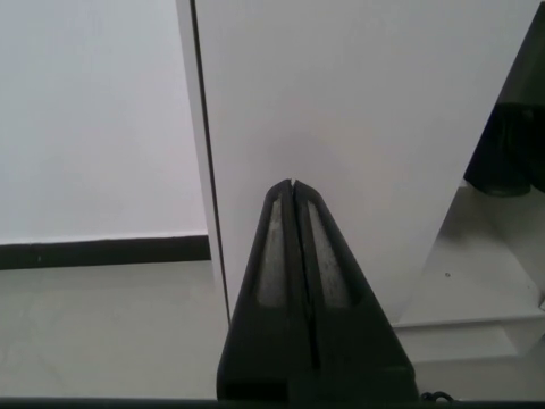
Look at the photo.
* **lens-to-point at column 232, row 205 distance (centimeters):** 31.5
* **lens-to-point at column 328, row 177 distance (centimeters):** 31.2
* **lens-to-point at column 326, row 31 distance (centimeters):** 23.4
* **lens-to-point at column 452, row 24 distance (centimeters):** 24.2
